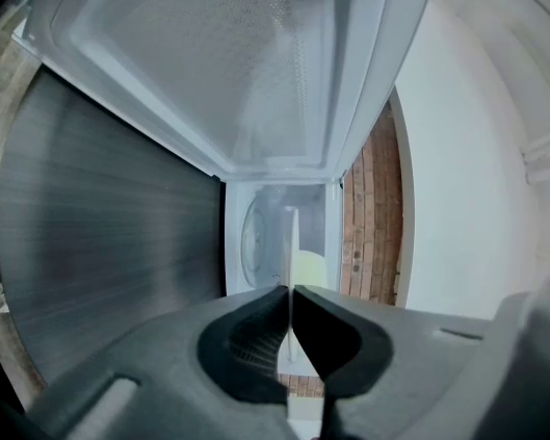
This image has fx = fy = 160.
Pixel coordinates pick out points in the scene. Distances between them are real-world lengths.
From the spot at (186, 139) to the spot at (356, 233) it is 788 mm.
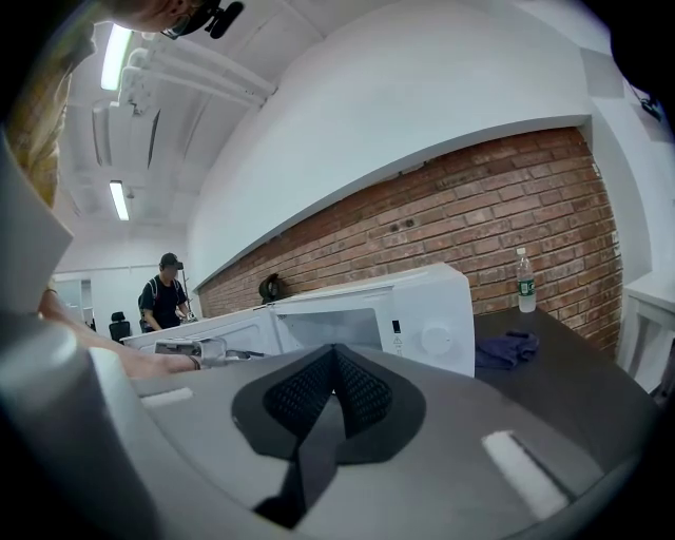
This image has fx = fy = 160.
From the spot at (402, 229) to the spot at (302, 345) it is 627 mm.
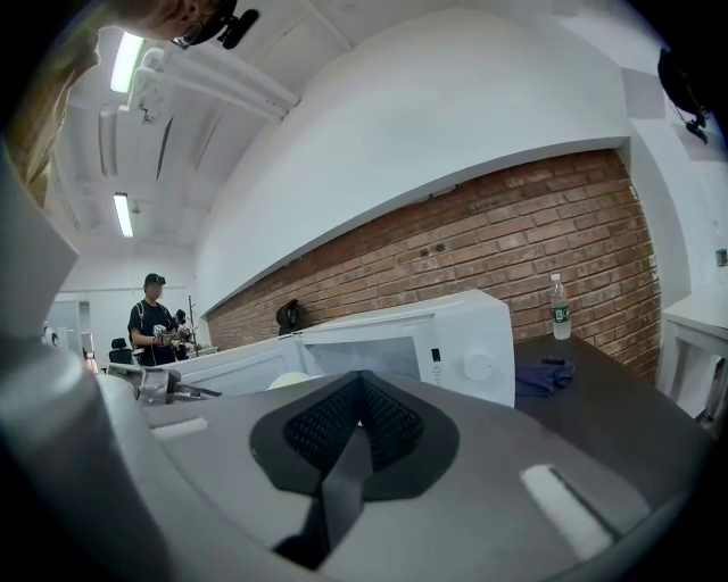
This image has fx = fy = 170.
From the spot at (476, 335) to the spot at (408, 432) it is 180 mm.
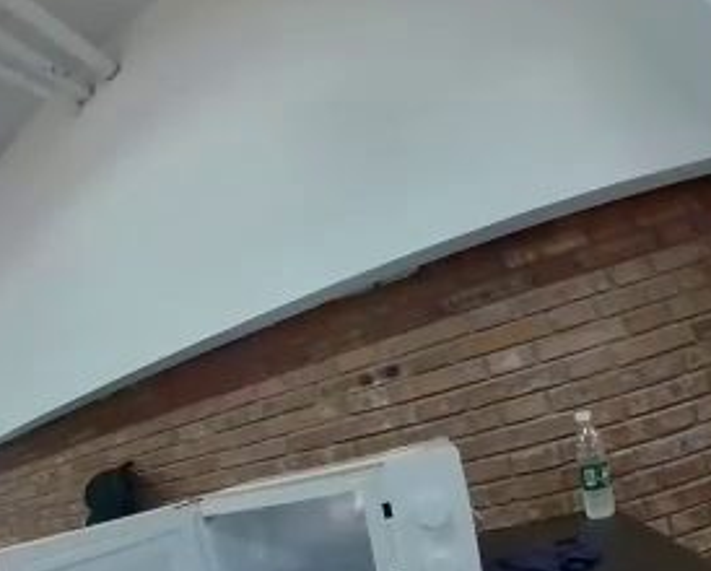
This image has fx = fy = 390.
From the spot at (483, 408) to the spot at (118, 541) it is 883 mm.
